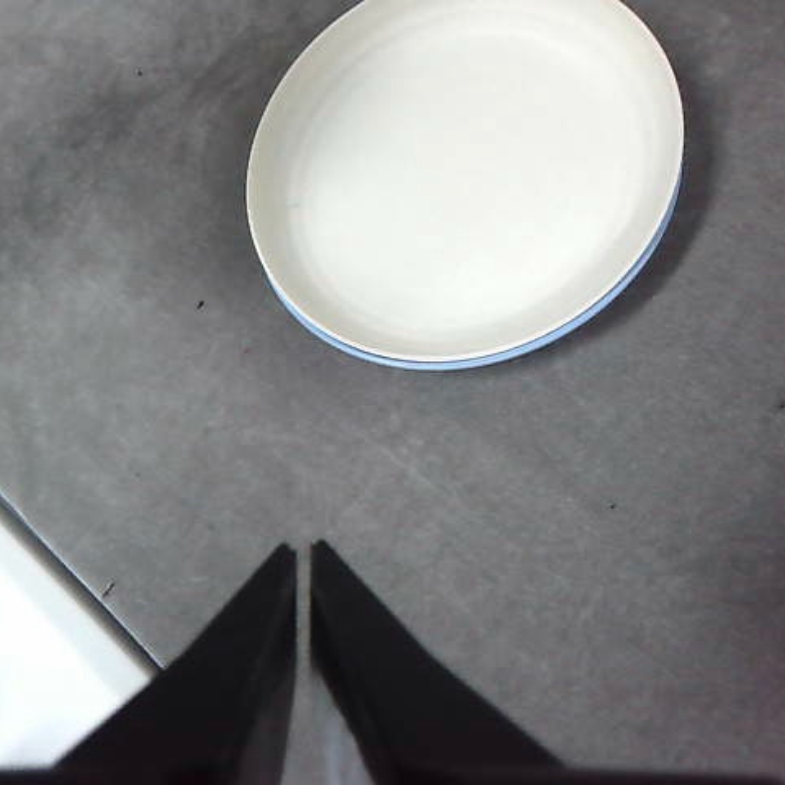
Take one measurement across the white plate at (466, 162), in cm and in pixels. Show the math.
Physical size ≈ 20.2 cm
Opposite edges: (247, 183), (677, 183)
Size in the image = 677 − 247 = 430 px
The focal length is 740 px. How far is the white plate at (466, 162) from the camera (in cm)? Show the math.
Distance from the camera = focal length × physical size / size in the image = 740 × 20.2 / 430 = 34.8 cm
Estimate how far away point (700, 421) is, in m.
0.303
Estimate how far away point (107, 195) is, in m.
0.458
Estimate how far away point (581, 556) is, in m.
0.303
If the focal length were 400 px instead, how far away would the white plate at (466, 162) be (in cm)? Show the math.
Distance from the camera = focal length × physical size / size in the image = 400 × 20.2 / 430 = 18.8 cm
